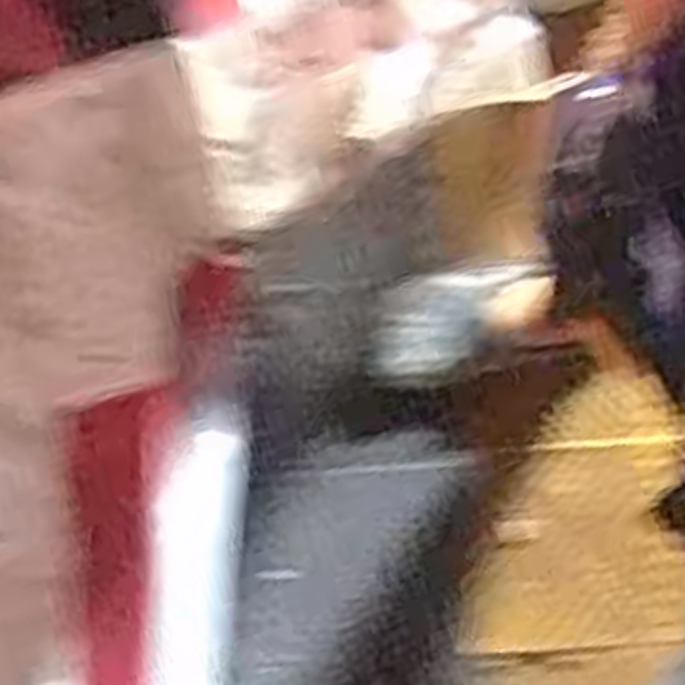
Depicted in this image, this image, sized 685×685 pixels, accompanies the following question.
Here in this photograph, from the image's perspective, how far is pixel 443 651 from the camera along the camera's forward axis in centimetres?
140.0

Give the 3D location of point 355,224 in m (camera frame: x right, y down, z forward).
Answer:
(0.014, -0.120, 1.429)

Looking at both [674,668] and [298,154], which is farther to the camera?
[674,668]

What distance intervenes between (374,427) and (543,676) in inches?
11.49

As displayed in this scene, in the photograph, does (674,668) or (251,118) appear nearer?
(251,118)

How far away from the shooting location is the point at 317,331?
56.53 inches

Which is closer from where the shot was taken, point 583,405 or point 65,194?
point 65,194

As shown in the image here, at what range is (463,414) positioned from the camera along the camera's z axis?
1393 millimetres

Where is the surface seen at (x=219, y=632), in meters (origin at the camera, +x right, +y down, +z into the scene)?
(-0.098, 0.230, 1.138)

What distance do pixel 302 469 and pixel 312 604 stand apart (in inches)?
5.15

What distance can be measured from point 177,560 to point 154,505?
0.048 m

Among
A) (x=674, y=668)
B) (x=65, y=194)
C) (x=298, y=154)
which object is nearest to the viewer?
(x=65, y=194)

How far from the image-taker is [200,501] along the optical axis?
3.739 feet

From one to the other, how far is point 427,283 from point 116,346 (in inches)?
20.59

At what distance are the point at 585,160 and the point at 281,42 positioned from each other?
17.1 centimetres

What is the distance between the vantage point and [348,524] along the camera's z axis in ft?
4.606

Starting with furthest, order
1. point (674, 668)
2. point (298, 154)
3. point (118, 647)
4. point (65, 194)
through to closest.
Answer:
point (674, 668) > point (118, 647) > point (298, 154) > point (65, 194)

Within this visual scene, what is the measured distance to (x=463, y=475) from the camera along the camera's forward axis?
1413 mm

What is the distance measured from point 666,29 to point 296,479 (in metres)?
0.848

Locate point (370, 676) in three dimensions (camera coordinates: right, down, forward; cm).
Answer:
(2.8, 32.5, 139.4)

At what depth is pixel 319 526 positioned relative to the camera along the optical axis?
1.402m

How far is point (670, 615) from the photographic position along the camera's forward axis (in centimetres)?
137.4

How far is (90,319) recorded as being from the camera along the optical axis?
90.7cm
